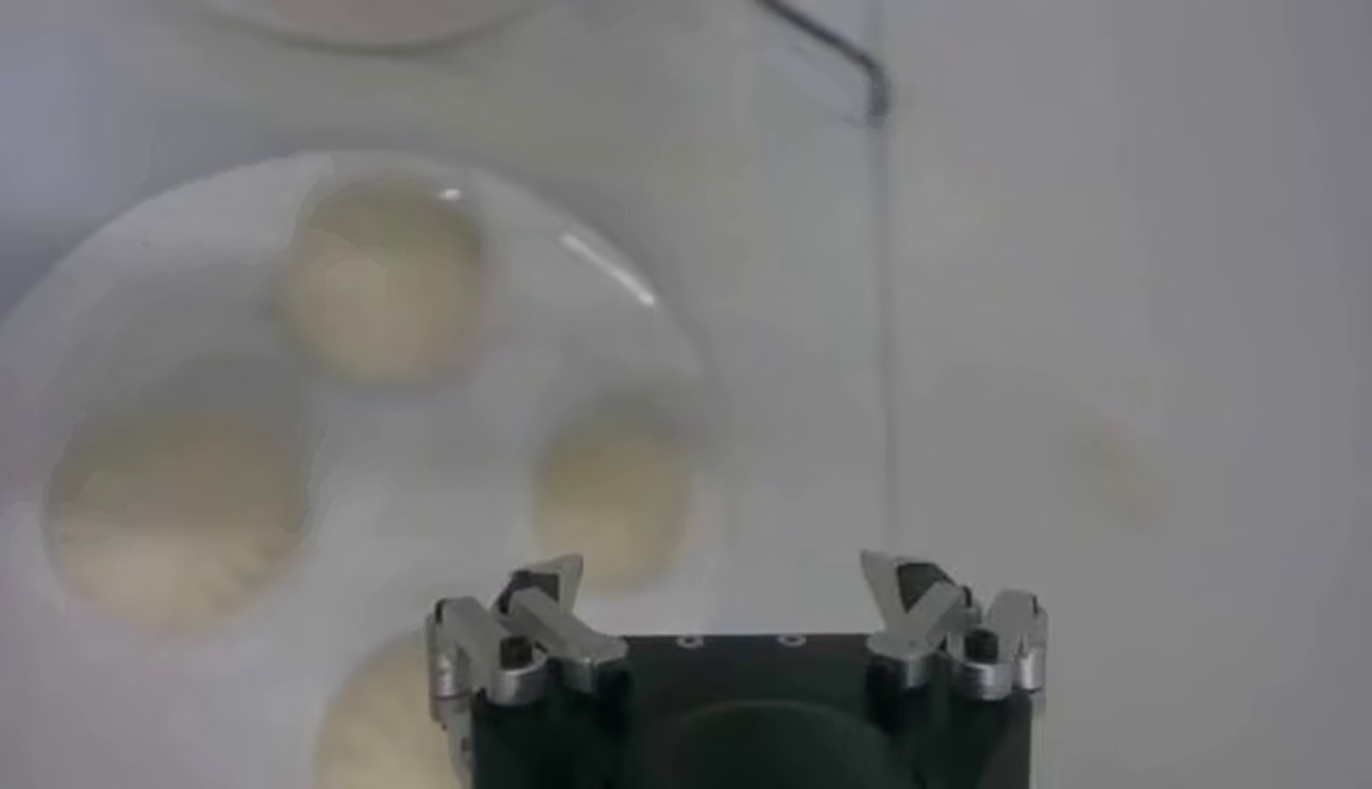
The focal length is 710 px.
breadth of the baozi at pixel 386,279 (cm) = 8.6
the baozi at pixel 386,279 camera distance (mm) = 335
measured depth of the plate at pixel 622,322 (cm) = 41.6
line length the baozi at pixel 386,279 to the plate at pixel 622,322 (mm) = 133
